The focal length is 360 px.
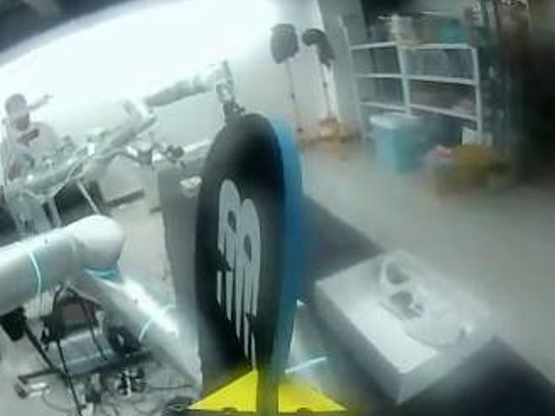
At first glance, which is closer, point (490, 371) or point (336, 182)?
point (490, 371)

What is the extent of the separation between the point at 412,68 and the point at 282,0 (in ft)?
6.630

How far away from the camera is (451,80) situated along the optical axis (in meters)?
3.166

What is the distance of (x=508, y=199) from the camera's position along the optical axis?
2858mm

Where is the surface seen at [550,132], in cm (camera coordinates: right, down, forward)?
(411.2, -126.5, 413.1)

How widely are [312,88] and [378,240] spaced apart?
2.890 metres

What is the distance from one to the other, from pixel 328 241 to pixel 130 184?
13.567ft

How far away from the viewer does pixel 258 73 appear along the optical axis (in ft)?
14.743

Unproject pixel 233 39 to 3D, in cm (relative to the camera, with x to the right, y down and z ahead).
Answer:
(-55.5, -220.0, 423.5)

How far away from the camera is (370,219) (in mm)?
3049

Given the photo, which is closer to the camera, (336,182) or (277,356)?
(277,356)

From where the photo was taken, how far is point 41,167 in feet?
5.058

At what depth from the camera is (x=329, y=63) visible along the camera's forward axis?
185.85 inches

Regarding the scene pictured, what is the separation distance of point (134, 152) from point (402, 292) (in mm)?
2020

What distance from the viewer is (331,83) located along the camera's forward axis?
15.969 feet

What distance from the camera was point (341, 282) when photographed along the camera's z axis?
2.992 feet

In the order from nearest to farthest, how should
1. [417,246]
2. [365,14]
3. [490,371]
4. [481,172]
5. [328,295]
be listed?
[490,371] < [328,295] < [417,246] < [481,172] < [365,14]

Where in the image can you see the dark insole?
(245,265)
